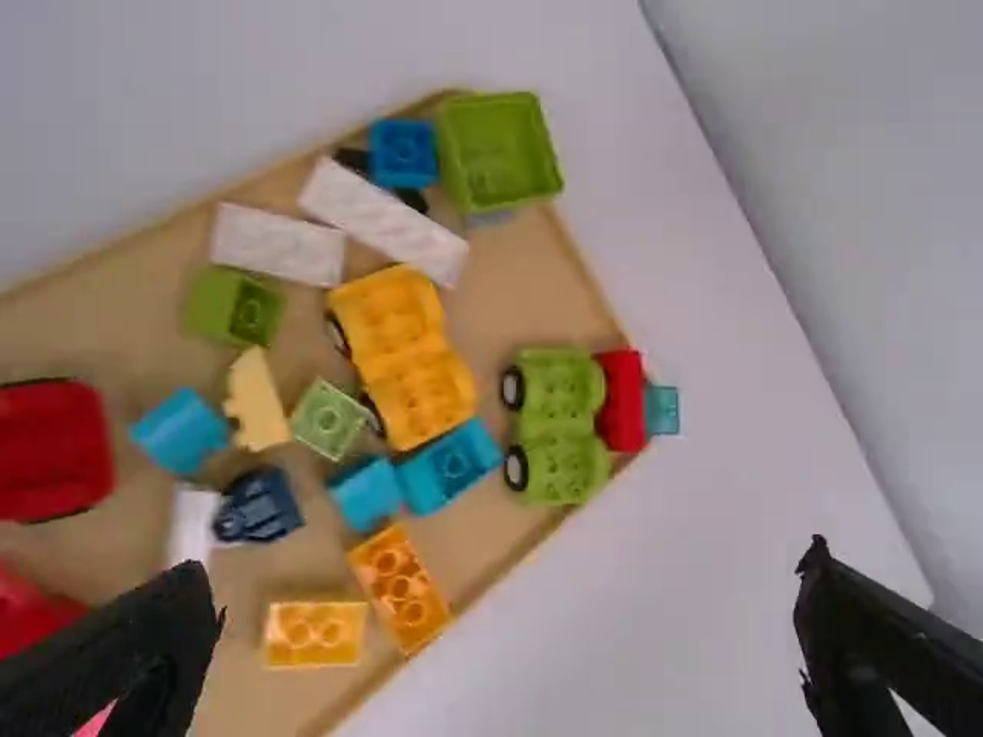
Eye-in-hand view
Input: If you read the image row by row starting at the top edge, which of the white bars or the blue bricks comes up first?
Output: the white bars
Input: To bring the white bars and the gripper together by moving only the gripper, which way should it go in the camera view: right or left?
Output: left
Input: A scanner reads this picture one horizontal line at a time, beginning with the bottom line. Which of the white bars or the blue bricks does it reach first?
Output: the blue bricks
